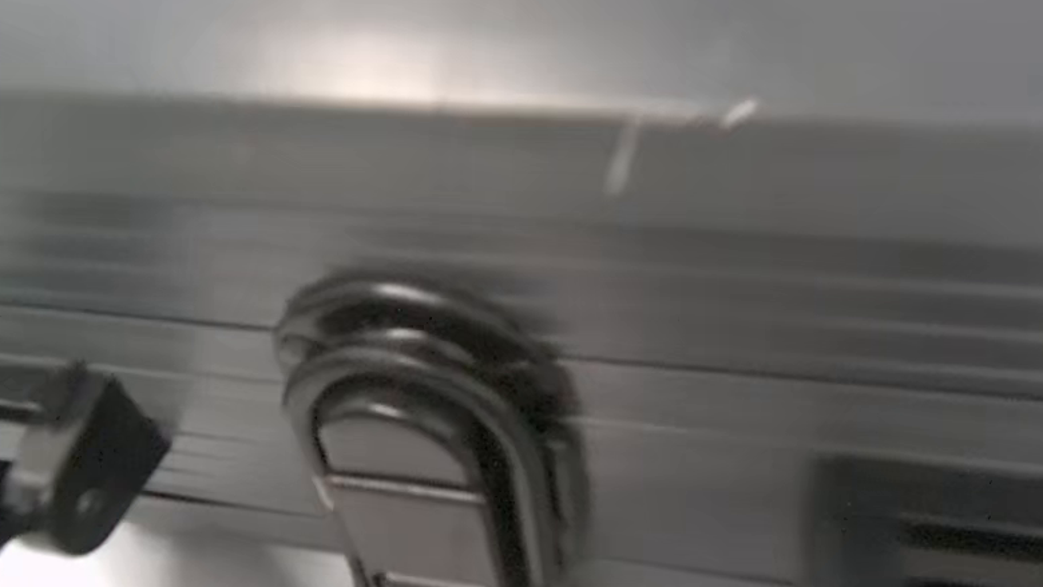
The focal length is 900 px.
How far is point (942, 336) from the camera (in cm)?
6.9
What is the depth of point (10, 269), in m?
0.088
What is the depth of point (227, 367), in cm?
9.5
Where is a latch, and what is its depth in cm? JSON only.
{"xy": [419, 397], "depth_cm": 8.0}
